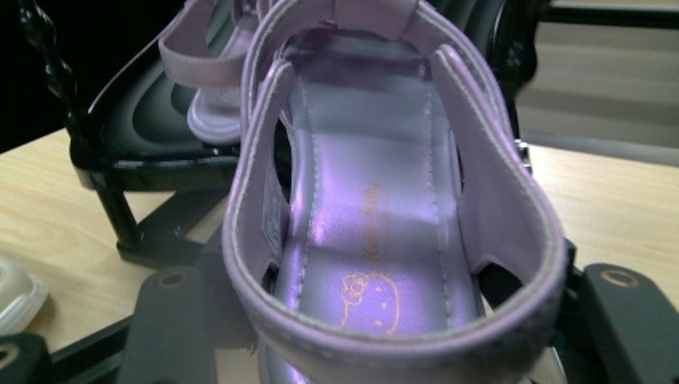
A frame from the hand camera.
camera-to-point at (447, 258) distance ... 9 centimeters.
nearest to cam (the point at (444, 207)|the point at (596, 165)) ... The point at (444, 207).
the point at (577, 36) distance from viewpoint ... 130 centimeters.
3D dist the point at (128, 300) to the point at (596, 165) ... 49 centimeters.
the point at (69, 264) distance from the point at (184, 149) ... 17 centimeters.
greater camera distance (the point at (184, 149), the point at (69, 264)) ... The point at (69, 264).
camera range to the point at (128, 300) ... 25 centimeters.
3D distance between the point at (577, 36) and the point at (444, 207) ... 159 centimeters.
